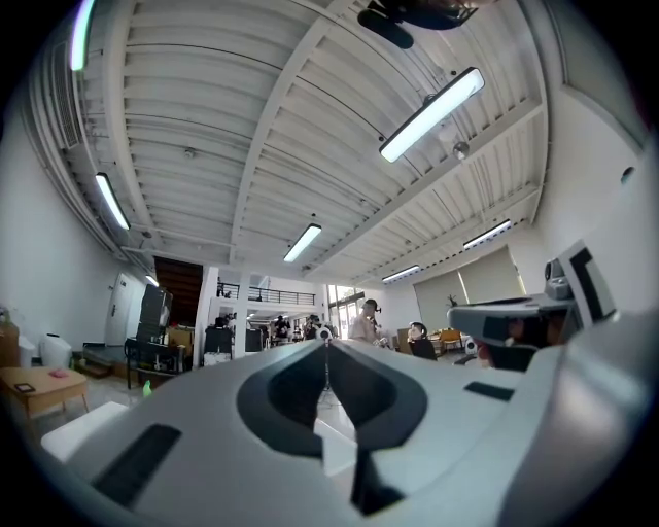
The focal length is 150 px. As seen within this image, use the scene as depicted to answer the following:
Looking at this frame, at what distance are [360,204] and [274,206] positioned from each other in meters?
1.267

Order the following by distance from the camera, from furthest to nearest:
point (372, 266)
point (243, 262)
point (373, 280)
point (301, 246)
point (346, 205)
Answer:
point (373, 280) > point (372, 266) > point (243, 262) > point (301, 246) > point (346, 205)

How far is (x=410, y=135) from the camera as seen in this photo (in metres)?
1.001

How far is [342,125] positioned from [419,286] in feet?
17.578

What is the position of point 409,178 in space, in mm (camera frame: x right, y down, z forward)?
(1084, -1126, 1781)

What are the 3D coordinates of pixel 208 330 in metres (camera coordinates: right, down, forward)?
(-2.527, 1.442, 2.687)

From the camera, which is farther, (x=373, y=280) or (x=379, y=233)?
(x=373, y=280)

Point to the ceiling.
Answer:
[257, 124]

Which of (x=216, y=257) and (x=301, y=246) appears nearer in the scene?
(x=301, y=246)

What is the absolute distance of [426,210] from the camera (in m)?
2.342

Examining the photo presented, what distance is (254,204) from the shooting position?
2.033m

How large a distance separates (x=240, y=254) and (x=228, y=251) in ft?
0.927

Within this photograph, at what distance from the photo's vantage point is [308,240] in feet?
7.768

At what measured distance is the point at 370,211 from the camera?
2.347m

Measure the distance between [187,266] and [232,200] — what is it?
2614 millimetres

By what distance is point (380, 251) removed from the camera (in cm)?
359.5

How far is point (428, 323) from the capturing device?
14.838ft

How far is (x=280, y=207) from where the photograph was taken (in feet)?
7.038
